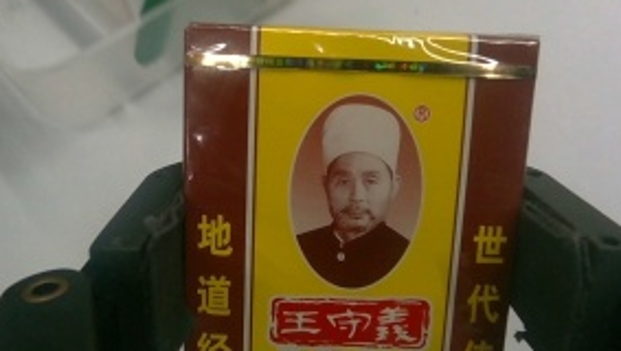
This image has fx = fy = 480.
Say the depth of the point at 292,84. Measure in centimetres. 7.7
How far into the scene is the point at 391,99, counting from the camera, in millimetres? 78
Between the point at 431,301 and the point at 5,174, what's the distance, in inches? 9.0
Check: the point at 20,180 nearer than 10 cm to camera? No.
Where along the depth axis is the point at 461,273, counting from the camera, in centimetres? 8.3
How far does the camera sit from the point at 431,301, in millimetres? 84
